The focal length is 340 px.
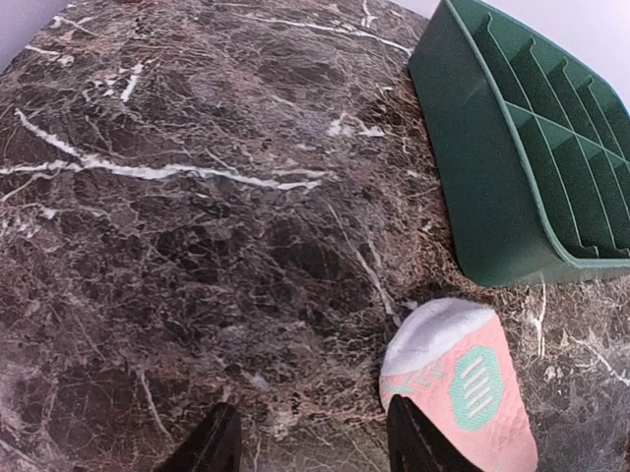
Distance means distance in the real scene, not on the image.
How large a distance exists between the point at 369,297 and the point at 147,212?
0.439ft

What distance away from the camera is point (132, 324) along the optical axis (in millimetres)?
151

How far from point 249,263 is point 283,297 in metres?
0.03

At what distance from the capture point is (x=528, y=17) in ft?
0.96

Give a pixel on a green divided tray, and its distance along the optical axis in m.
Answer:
(492, 176), 0.170 m

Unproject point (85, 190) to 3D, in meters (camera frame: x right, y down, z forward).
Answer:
(-0.129, -0.028, 0.167)

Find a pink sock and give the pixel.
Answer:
[464, 393]

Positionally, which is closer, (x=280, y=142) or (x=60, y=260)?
(x=60, y=260)

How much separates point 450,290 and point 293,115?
0.16 meters

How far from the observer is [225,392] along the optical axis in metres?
0.15

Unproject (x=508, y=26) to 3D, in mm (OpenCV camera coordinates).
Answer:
(186, -195, 231)

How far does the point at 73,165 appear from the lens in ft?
0.56

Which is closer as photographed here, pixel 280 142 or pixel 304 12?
pixel 280 142

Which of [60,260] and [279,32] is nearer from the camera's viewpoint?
[60,260]

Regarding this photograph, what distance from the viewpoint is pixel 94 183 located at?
17.0cm

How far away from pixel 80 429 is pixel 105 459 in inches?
0.78

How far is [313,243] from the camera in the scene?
0.19 metres

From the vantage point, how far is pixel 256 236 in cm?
18.4

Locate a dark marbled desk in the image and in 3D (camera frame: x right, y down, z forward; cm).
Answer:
[198, 196], at (-6.1, -2.3, 18.4)

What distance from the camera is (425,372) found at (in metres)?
0.16
